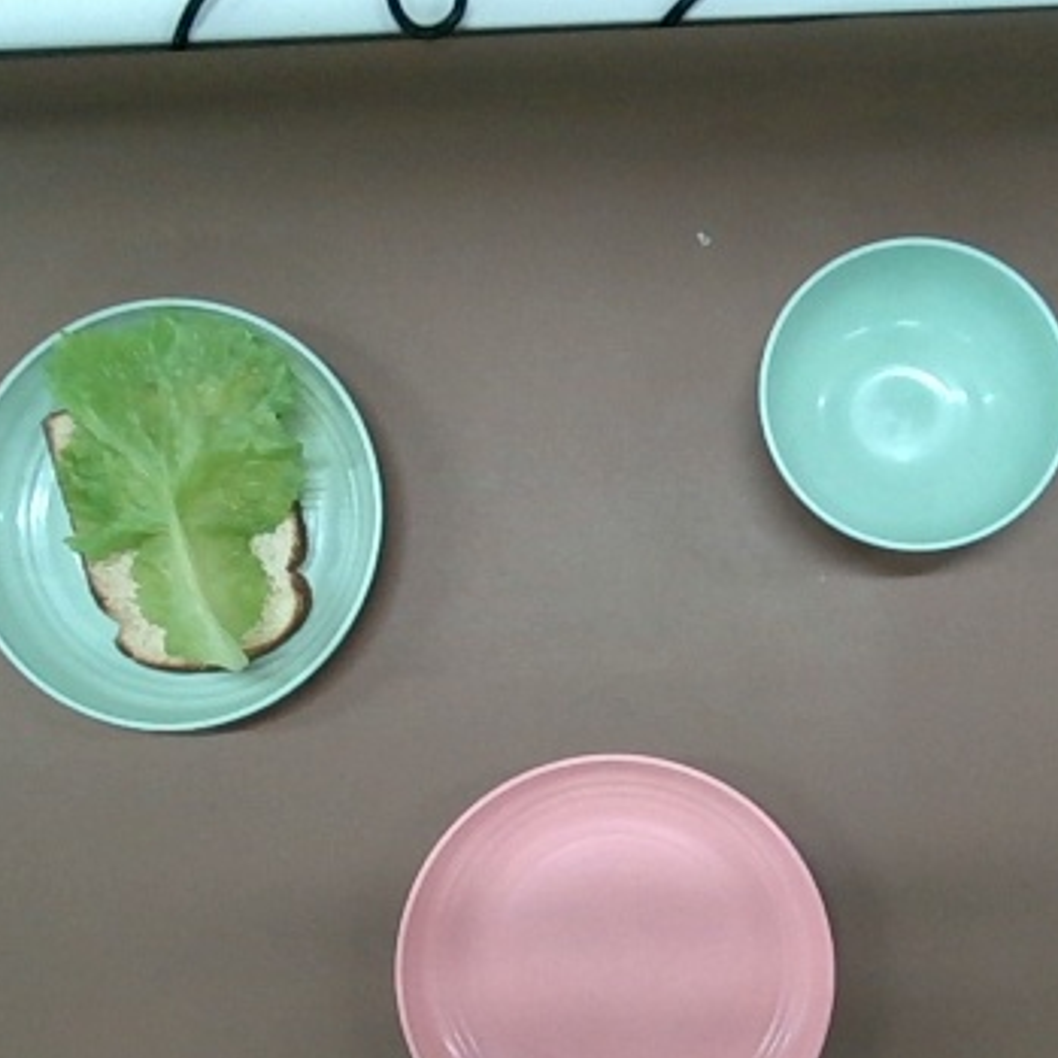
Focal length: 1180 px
Can you estimate how wide the pale green bowl actually is (mm)? A rough figure will do. Just the number.
137
The pale green plate near (4, 568) from the pink plate near (616, 968), distance (mm)? A rough figure will do. Just the number.
342
